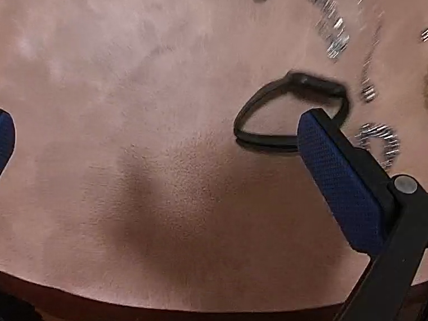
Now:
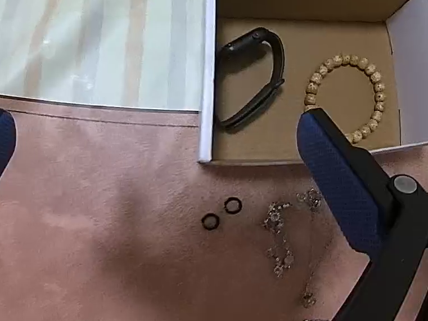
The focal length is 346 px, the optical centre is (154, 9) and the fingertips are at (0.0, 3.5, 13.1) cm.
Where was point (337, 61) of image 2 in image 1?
out of view
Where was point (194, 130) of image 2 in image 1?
out of view
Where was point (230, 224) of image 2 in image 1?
out of view
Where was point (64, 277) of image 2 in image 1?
[109, 69]
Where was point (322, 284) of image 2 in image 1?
[380, 76]
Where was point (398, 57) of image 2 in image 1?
out of view
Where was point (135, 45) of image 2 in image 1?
out of view
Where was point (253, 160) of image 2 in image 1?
out of view
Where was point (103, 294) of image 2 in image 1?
[151, 83]
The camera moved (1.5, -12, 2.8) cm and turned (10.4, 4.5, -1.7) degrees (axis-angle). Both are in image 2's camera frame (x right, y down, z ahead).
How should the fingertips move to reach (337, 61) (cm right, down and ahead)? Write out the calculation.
In image 1: out of view, so can't triangulate
Estimated depth ≈ 25.1 cm
Right of the camera ≈ 14.8 cm
Down from the camera ≈ 4.2 cm
Offset = (right, down, depth) - fingertips = (14.8, 4.2, 25.1) - (0.0, 3.5, 13.1) = (14.8, 0.7, 12.0) cm
Is that point where the fingertips would close? no
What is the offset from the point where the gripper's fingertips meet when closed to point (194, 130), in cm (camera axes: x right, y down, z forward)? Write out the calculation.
In image 1: out of view, so can't triangulate
Estimated depth ≈ 24.4 cm
Right of the camera ≈ 3.0 cm
Down from the camera ≈ 9.0 cm
Offset = (right, down, depth) - fingertips = (3.0, 9.0, 24.4) - (0.0, 3.5, 13.1) = (3.0, 5.5, 11.3) cm
Is that point where the fingertips would close? no
